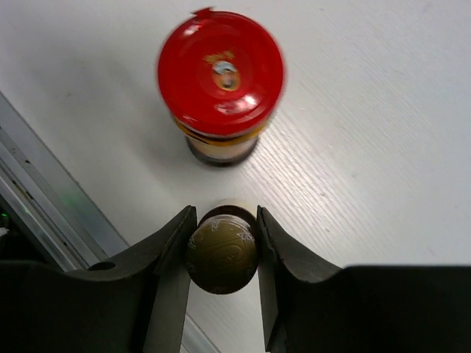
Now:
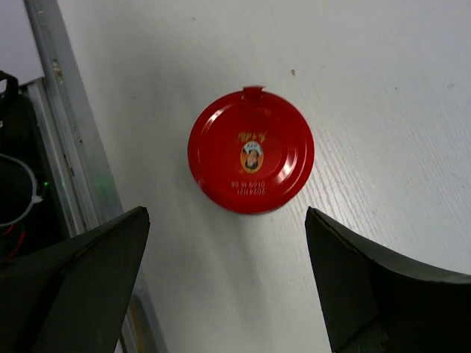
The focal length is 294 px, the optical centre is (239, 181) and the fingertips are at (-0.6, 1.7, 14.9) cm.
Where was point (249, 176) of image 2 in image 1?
[231, 95]
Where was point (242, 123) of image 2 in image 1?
[205, 46]
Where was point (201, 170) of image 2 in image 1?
[182, 109]
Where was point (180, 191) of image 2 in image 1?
[151, 168]
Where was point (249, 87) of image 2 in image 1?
[199, 10]
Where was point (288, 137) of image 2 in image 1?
[255, 49]
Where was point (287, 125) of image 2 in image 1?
[249, 36]
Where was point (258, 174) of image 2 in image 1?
[239, 91]
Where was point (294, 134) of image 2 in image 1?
[260, 45]
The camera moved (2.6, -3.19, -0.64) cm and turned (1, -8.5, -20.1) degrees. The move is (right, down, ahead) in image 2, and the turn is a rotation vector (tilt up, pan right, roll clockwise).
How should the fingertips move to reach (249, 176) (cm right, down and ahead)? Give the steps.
Match in image 1: (231, 95)
Lens distortion: small
Corrected for the turn = (231, 95) rotated by (-1, 8.5, 20.1) degrees = (303, 109)
Parallax in y = 109 - 176 = -67 px
Pixels from centre = 109 - 181 = -72 px
Depth = (focal length × move down - pixels from centre × move ahead) / parallax = (294 × (-3.19) - (-72) × (-0.64)) / (-67) = (-937.86 - 46.08) / (-67) = -983.94 / (-67) = 14.7 cm
Right of the camera = (x - centre x) × depth / focal length = (249 - 239) × 14.7 / 294 = 0.5 cm
Down from the camera = (y - centre y) × depth / focal length = (176 - 181) × 14.7 / 294 = -0.2 cm
Offset = (right, down, depth) - fingertips = (0.5, -0.2, 14.7) - (-0.6, 1.7, 14.9) = (1.1, -1.9, -0.2) cm
Would closing now pinch that exact spot? maybe
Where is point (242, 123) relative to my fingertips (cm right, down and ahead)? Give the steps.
Match in image 1: (205, 46)
Lens distortion: small
Corrected for the turn = (205, 46) rotated by (-1, 8.5, 20.1) degrees = (295, 55)
Parallax in y = 55 - 123 = -68 px
Pixels from centre = 55 - 181 = -126 px
Depth = (focal length × move down - pixels from centre × move ahead) / parallax = (294 × (-3.19) - (-126) × (-0.64)) / (-68) = (-937.86 - 80.64) / (-68) = -1018.5 / (-68) = 15.0 cm
Right of the camera = (x - centre x) × depth / focal length = (242 - 239) × 15.0 / 294 = 0.2 cm
Down from the camera = (y - centre y) × depth / focal length = (123 - 181) × 15.0 / 294 = -3.0 cm
Offset = (right, down, depth) - fingertips = (0.2, -3.0, 15.0) - (-0.6, 1.7, 14.9) = (0.8, -4.7, 0.1) cm
Would closing now pinch that exact spot? no
